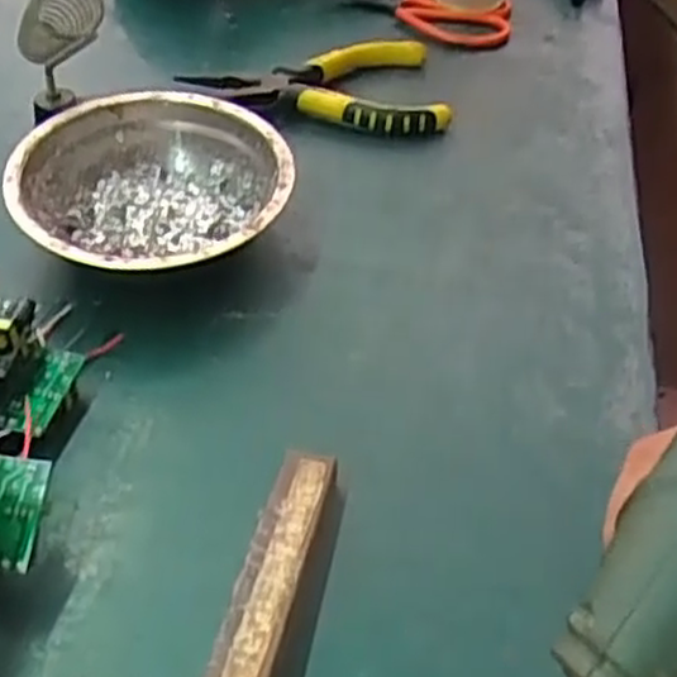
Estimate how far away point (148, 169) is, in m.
0.415
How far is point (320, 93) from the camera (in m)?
0.531
